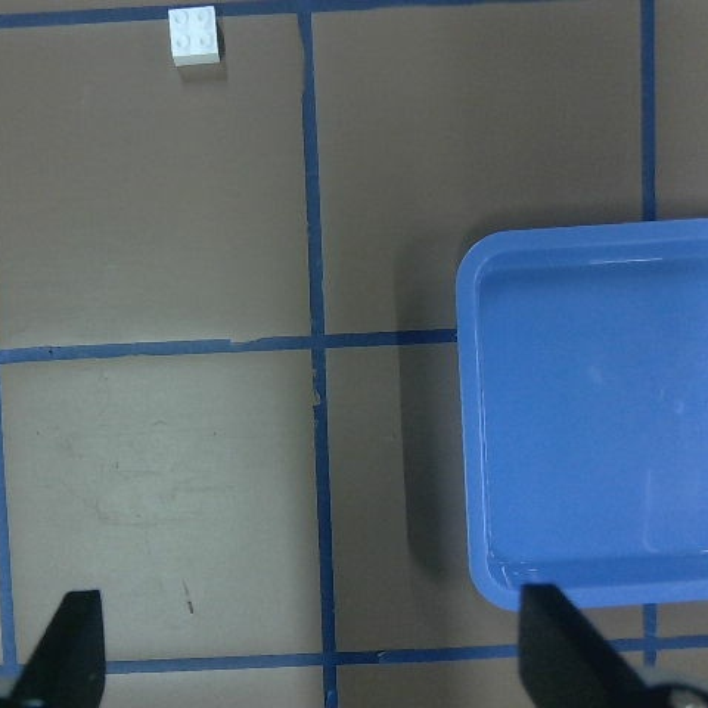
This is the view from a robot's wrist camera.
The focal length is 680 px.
[request] How far do the fingertips need to slide left or right to match up with the white block located at <195, 44>?
[reply] 5.3 cm left
[request] From the fingertips, how far forward (along the gripper axis) is the white block located at <195, 44>?
[reply] approximately 34.4 cm
[request] In the wrist camera, up or down from the end effector centerline, how far is the white block located at <195, 44>?
[reply] 24.1 cm up
